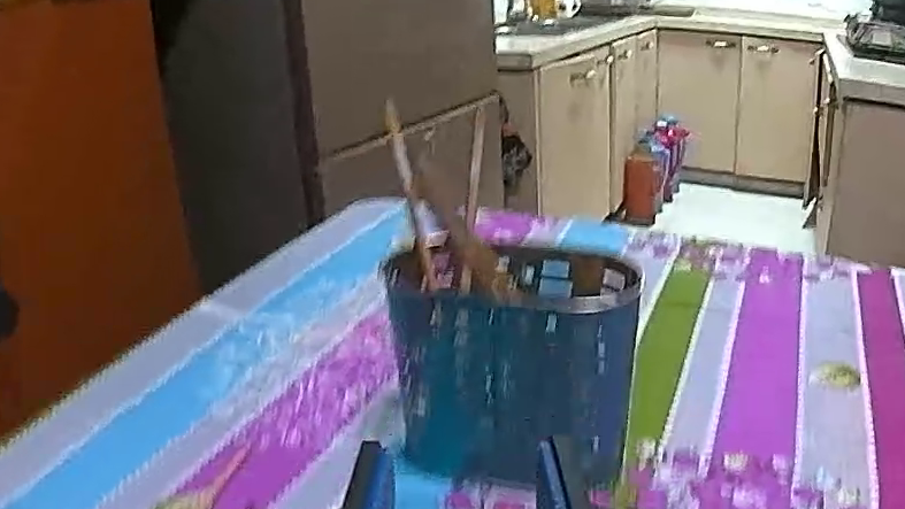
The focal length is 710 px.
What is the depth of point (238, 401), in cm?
54.7
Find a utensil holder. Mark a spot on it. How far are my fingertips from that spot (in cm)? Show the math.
Where the fingertips would meet: pixel (473, 488), depth ~ 12.9 cm
Utensil holder: pixel (497, 377), depth ~ 40.5 cm
Ahead = object depth - fingertip depth = 40.5 - 12.9 = 27.6 cm
Right of the fingertips ~ 1.6 cm
Down from the fingertips ~ 1.2 cm
Straight-line distance = sqrt(ahead**2 + right**2 + down**2) = sqrt(27.6**2 + 1.6**2 + 1.2**2) = 27.7 cm
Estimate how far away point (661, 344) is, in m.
0.59
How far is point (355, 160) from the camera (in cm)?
113.5
